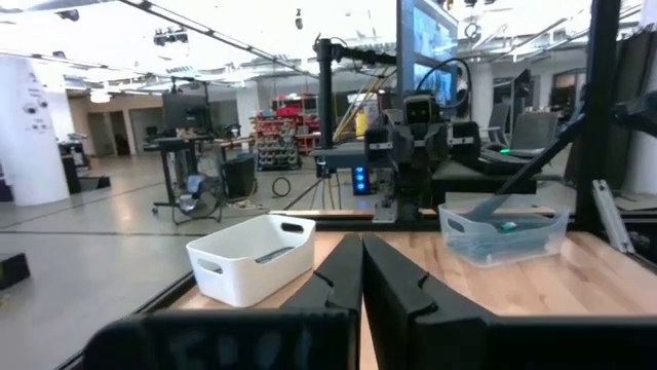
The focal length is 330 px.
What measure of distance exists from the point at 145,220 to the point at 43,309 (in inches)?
48.96

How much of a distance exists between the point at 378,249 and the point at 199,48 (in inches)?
184.85

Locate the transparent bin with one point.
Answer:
[549, 234]

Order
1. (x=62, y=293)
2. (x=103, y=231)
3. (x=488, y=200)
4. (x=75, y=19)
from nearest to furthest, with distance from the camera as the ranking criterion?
(x=488, y=200), (x=62, y=293), (x=103, y=231), (x=75, y=19)

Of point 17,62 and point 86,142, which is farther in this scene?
point 86,142

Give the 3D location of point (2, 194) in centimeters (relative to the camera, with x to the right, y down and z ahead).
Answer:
(-355.0, 7.1, 355.4)

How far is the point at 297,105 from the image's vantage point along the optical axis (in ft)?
13.84

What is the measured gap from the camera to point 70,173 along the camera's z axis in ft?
13.09

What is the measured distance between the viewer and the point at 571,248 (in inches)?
17.64

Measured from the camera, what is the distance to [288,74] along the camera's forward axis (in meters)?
4.26

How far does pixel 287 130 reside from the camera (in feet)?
13.40

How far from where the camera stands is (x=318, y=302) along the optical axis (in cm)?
6.2

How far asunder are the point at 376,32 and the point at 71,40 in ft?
11.97

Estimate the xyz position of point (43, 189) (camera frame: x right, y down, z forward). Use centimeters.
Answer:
(-311.8, 1.5, 356.0)

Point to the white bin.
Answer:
(252, 262)

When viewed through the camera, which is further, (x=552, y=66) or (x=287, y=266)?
(x=552, y=66)

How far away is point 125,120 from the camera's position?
14.726 feet

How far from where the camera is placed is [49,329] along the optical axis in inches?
65.14

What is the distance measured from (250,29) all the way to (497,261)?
427.8 centimetres
